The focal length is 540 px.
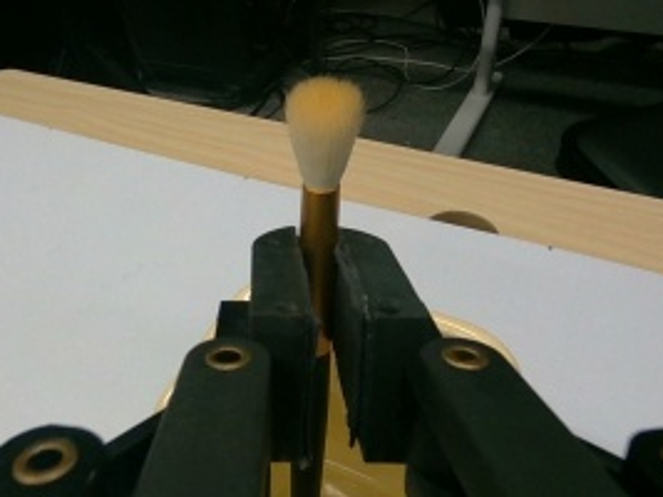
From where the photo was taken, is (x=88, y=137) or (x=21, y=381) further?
(x=88, y=137)

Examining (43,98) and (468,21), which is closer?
(43,98)

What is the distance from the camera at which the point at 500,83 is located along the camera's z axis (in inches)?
68.66

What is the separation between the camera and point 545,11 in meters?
1.472

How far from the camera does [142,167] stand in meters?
0.396

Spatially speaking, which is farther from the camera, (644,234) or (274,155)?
(274,155)

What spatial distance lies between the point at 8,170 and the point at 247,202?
0.670ft

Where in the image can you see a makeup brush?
(321, 130)

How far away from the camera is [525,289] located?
0.300 meters

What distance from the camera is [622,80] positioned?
5.715ft

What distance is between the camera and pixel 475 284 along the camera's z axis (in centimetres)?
30.4

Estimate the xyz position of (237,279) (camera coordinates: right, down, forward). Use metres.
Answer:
(-0.056, 0.018, 0.312)

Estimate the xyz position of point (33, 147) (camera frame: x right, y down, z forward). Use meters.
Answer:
(-0.247, -0.083, 0.420)

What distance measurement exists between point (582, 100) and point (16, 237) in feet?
5.547

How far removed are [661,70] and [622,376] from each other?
185.7cm

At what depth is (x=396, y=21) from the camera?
2124mm

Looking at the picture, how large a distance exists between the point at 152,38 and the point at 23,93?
1101 mm

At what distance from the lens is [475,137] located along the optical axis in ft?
5.106
